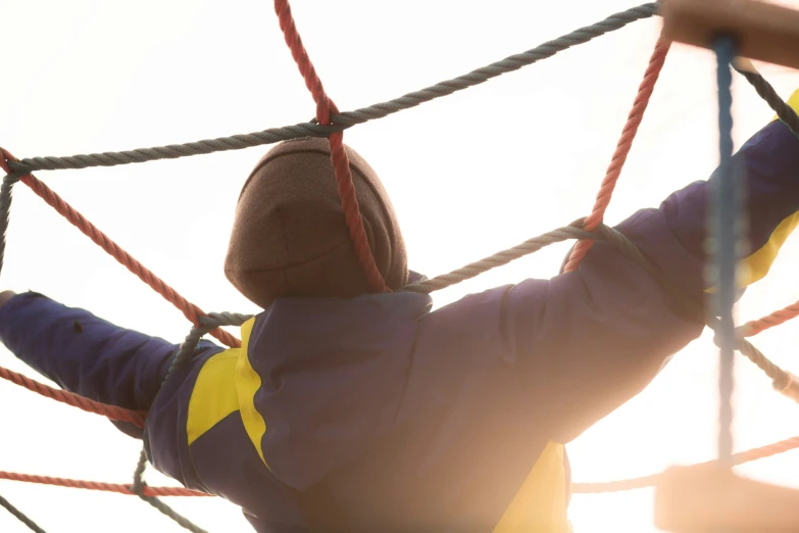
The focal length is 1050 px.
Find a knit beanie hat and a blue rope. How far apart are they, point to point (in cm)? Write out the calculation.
Knit beanie hat: pixel (308, 228), depth ≈ 111.4 cm
Blue rope: pixel (726, 244), depth ≈ 87.4 cm
Offset across the image ≈ 36.7 cm
Depth offset = 111.4 - 87.4 = 24.0 cm
Distance = sqrt(offset across the image^2 + depth offset^2) = sqrt(36.7^2 + 24.0^2) = 43.9 cm
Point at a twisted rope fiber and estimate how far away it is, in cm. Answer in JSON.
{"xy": [343, 119], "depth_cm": 115.6}
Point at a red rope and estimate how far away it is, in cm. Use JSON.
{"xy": [621, 152], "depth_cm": 111.7}
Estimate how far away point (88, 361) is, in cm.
130.6
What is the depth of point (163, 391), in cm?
125.7
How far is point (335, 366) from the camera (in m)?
1.08
